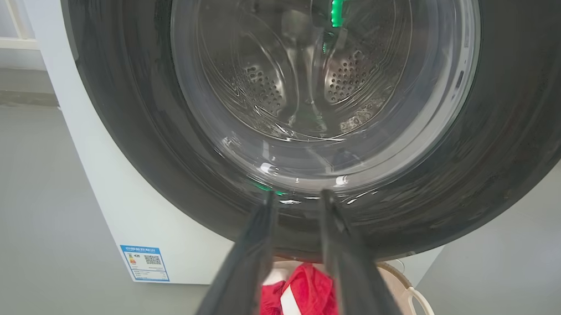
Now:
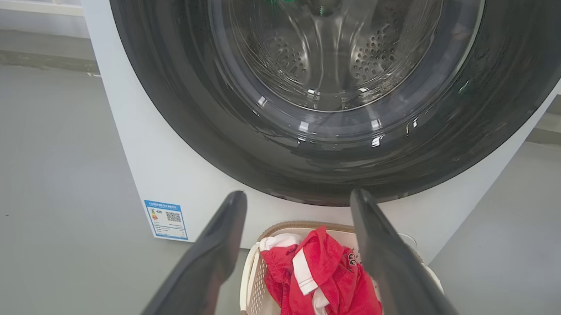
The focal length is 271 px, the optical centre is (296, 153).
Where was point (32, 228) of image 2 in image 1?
[1, 281]
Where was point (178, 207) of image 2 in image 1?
[157, 250]
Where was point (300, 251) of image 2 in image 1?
[288, 288]
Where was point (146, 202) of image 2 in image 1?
[122, 247]
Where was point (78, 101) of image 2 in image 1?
[48, 137]
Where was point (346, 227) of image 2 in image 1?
hidden
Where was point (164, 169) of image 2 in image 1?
[140, 212]
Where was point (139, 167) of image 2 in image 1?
[113, 212]
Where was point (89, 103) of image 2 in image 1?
[60, 139]
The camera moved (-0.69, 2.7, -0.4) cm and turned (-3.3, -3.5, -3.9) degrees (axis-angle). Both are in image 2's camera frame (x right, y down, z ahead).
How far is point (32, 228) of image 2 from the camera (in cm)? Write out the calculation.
Match in image 1: (1, 281)
Lens distortion: too large to triangulate
Depth ≈ 58.1 cm
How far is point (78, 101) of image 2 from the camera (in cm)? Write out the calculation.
Match in image 1: (48, 137)
Lens distortion: too large to triangulate
Depth ≈ 96.4 cm
